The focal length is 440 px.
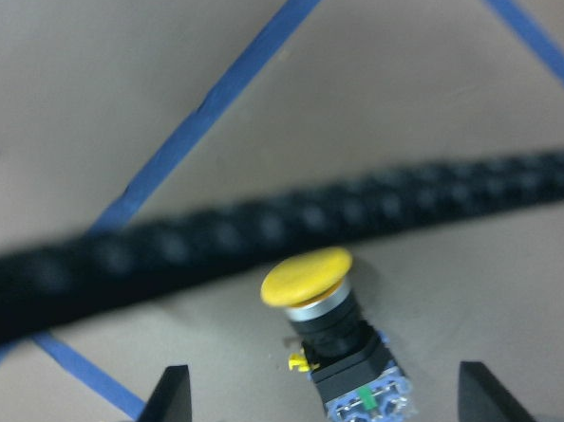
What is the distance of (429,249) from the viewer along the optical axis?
200 millimetres

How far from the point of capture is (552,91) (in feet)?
0.636

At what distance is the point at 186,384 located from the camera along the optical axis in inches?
5.56

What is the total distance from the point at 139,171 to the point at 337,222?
8.8cm

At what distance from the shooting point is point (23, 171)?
0.182 meters

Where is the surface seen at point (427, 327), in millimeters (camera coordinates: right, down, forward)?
(69, 55, 206)

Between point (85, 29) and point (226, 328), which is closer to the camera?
point (85, 29)

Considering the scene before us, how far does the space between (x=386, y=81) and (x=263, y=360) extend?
137mm

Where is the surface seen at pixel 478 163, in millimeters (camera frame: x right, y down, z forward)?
(88, -21, 196)

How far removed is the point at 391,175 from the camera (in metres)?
0.194

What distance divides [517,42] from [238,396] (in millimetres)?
201

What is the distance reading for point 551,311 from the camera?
209 millimetres

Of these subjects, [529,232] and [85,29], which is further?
[529,232]

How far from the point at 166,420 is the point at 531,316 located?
0.576 ft

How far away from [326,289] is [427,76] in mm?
101

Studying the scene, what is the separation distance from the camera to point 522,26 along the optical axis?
189mm

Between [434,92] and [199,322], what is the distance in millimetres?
145

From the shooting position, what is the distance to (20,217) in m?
0.185

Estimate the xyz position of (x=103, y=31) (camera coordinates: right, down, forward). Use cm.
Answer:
(-7.1, -7.2, 17.8)

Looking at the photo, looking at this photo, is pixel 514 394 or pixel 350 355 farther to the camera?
pixel 514 394

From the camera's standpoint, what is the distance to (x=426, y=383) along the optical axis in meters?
0.210
